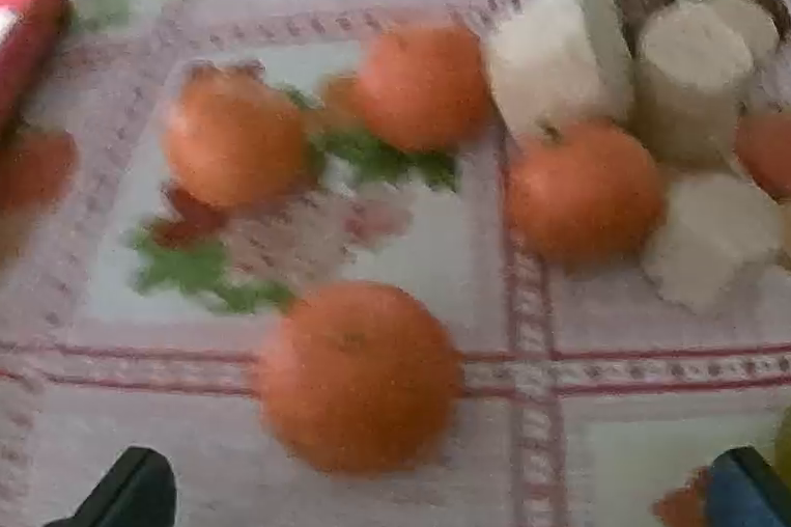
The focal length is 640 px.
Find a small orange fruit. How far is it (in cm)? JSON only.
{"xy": [358, 369], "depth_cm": 10.2}
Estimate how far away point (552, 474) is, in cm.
11.9
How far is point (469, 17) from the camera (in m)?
0.20
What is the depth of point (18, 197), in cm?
16.7
